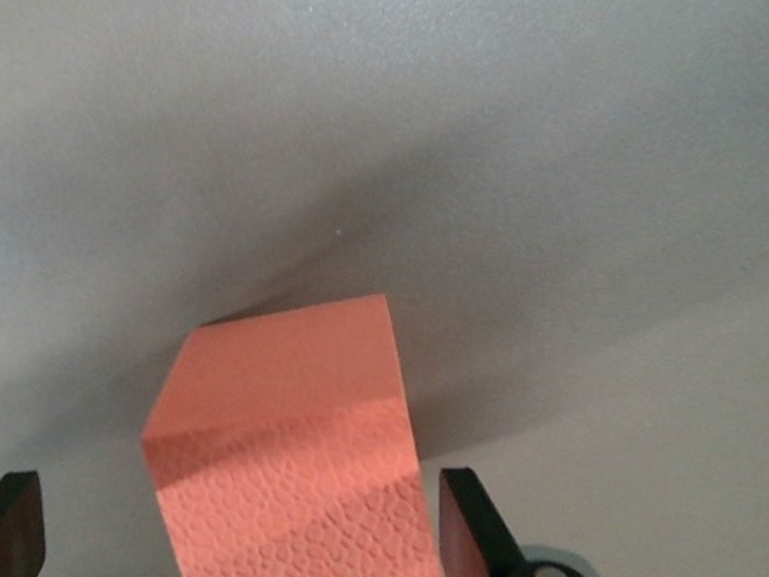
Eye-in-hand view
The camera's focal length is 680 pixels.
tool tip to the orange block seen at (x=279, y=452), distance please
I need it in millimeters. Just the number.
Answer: 25
